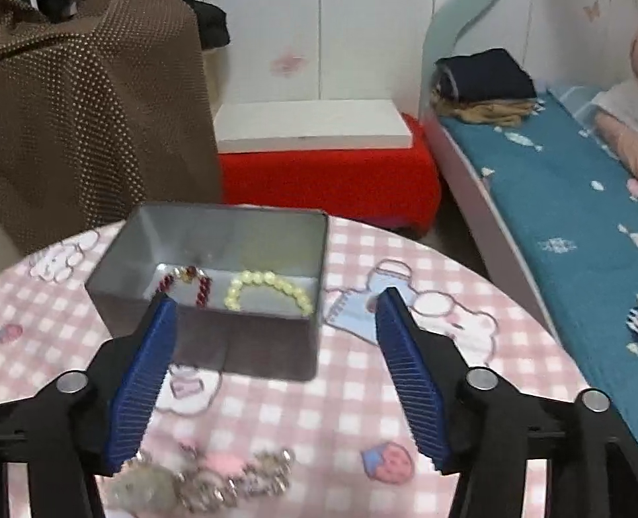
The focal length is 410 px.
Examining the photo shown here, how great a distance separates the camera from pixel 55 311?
29.1 cm

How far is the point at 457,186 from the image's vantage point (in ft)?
3.788

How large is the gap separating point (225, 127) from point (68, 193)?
65.1 cm

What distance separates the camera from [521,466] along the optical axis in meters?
0.059

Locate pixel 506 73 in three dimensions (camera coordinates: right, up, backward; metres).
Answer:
(0.630, 0.575, -1.133)

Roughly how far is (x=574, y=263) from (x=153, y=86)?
966 mm

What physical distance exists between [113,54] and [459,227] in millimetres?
1275

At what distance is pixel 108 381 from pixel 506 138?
1.271 m

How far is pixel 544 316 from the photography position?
2.254 feet

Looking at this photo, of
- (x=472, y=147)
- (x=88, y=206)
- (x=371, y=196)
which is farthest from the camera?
(x=371, y=196)

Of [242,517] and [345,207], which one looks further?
[345,207]

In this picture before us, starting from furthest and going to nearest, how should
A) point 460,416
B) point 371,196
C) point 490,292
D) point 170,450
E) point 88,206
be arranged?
1. point 371,196
2. point 88,206
3. point 490,292
4. point 170,450
5. point 460,416

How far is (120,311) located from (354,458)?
166mm

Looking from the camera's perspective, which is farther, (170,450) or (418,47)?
(418,47)

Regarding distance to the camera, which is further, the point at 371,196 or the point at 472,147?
the point at 371,196

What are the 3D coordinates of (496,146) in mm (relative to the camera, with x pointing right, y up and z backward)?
(526, 310, -1087)

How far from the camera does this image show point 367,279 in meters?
0.328

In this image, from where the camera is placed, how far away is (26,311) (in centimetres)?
28.6

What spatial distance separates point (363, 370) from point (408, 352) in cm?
17.9

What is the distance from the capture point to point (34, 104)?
1.999ft

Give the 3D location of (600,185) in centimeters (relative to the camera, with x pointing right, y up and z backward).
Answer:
(80.4, 17.1, -94.6)

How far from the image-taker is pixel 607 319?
62.6 centimetres

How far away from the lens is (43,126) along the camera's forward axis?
64.1 centimetres
